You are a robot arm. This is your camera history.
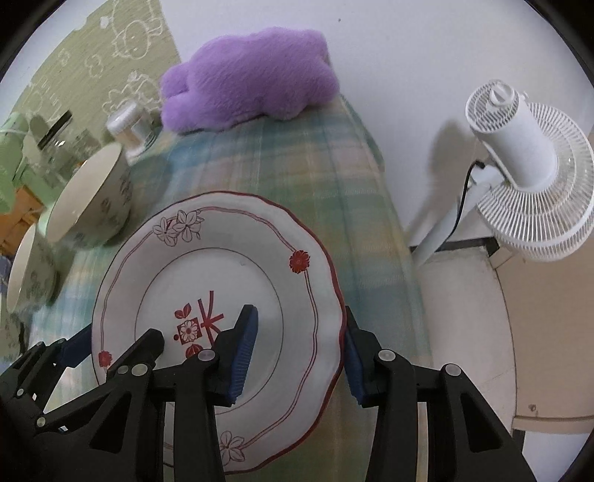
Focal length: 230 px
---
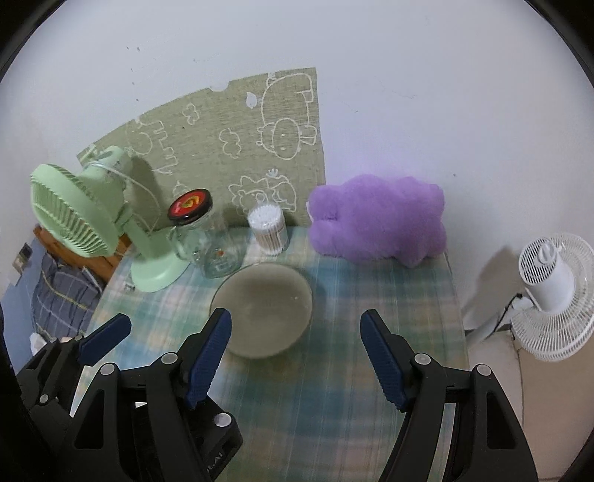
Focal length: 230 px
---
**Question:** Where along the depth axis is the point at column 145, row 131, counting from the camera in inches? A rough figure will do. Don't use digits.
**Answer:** Twelve inches.

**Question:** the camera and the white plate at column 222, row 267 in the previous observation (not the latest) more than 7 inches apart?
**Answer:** No.

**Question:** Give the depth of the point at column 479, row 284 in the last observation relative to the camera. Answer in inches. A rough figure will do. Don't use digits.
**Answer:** Twenty inches.

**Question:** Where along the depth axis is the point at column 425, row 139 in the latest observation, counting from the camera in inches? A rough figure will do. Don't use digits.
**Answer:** Eleven inches.

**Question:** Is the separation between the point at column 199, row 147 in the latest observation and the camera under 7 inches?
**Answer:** No.

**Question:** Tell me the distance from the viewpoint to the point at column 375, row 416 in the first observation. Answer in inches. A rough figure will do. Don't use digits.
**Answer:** Four inches.

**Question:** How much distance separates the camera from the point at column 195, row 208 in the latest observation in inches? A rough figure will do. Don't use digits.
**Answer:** Eleven inches.

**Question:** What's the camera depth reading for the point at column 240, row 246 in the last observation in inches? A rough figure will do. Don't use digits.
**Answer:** Sixteen inches.

